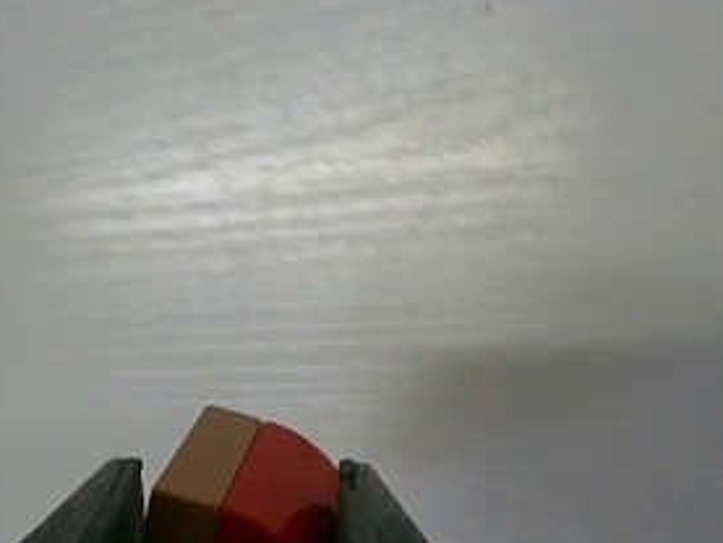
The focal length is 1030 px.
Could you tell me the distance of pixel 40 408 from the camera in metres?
0.25

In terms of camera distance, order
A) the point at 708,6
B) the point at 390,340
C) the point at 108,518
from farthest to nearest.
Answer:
the point at 390,340 > the point at 708,6 > the point at 108,518

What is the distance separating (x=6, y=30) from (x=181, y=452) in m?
0.15

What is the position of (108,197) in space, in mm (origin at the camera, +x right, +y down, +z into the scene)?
(-61, -18, 242)

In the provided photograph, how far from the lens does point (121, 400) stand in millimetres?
246

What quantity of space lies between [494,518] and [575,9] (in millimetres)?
107

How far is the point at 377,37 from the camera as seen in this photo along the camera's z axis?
0.727ft

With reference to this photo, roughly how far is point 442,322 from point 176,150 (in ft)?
0.24

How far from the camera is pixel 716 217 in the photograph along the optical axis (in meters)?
0.21

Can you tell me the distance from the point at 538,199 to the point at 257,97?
0.07m

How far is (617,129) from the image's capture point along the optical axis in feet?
0.69

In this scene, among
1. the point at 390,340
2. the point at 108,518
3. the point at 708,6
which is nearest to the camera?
the point at 108,518

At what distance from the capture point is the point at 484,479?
0.733 ft

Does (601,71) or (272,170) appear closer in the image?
(601,71)

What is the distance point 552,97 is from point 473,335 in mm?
51

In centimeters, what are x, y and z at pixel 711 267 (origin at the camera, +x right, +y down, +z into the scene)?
(6.8, 0.0, 20.8)

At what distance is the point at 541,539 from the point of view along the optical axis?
0.22m

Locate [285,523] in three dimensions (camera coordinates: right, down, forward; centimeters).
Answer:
(-0.9, 3.0, 12.1)

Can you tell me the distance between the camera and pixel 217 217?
23.5 centimetres

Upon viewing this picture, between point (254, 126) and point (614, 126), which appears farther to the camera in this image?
point (254, 126)

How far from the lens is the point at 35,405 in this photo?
0.25 meters

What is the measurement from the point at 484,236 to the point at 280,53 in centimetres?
6.0
